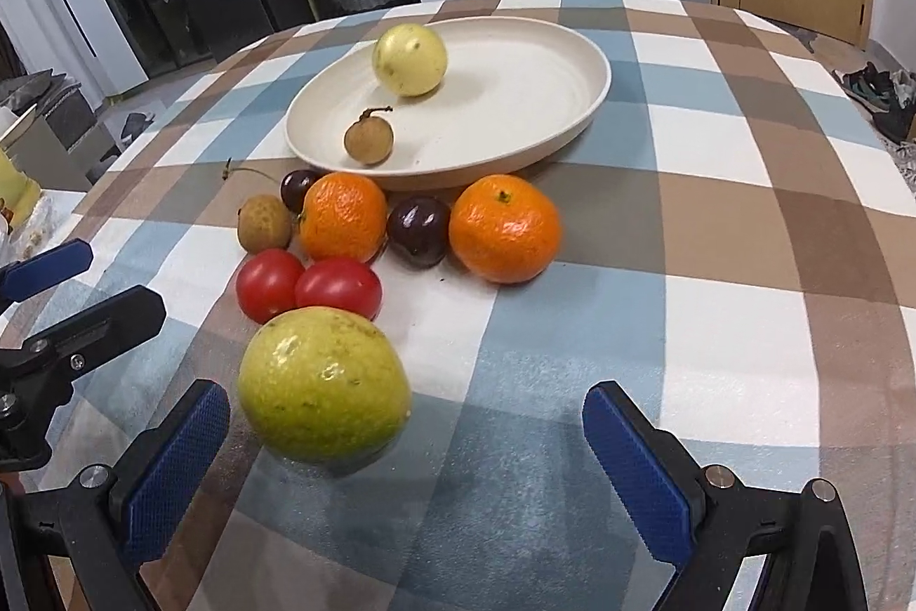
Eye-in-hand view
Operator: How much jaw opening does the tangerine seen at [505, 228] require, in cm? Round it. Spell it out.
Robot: Five centimetres.
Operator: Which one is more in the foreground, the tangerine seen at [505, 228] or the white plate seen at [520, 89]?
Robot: The tangerine.
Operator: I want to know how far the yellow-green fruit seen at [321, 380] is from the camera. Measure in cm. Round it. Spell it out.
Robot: Thirteen centimetres.
